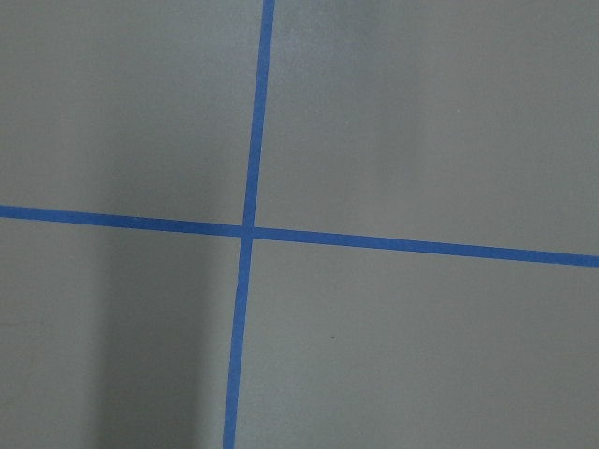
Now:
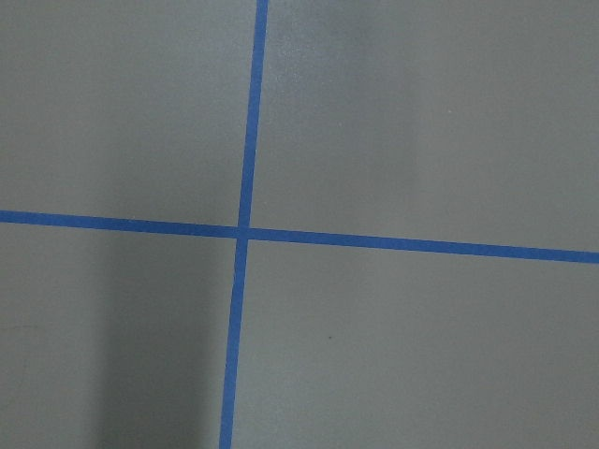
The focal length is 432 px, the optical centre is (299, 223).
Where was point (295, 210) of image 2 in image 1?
[300, 209]
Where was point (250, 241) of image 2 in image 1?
[255, 240]
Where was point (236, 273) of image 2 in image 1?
[240, 272]
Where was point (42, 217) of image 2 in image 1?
[44, 213]
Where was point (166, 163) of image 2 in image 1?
[170, 160]
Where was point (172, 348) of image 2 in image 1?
[176, 345]
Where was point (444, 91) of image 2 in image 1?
[453, 90]
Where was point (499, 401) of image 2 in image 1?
[496, 400]
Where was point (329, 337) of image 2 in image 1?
[332, 336]
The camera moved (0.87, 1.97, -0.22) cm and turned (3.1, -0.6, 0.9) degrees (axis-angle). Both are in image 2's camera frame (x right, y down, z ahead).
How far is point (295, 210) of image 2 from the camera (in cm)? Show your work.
Match in image 1: (300, 209)
Lens distortion: small
Without the rotation = (300, 209) rotated by (-3.1, 0.6, -0.9) degrees = (304, 232)
Parallax in y = 232 − 210 = 22 px
Pixels from centre = 232 − 223 = 9 px
Depth = (focal length × move down − pixels from centre × move ahead) ÷ parallax = (432 × 1.97 − 9 × (-0.22)) ÷ 22 = (851.04 − (-1.98)) ÷ 22 = 853.02 ÷ 22 = 38.8 cm
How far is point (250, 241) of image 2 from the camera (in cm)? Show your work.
Match in image 1: (255, 240)
Lens distortion: small
Without the rotation = (255, 240) rotated by (-3.1, 0.6, -0.9) degrees = (260, 264)
Parallax in y = 264 − 241 = 23 px
Pixels from centre = 264 − 223 = 41 px
Depth = (focal length × move down − pixels from centre × move ahead) ÷ parallax = (432 × 1.97 − 41 × (-0.22)) ÷ 23 = (851.04 − (-9.02)) ÷ 23 = 860.06 ÷ 23 = 37.4 cm
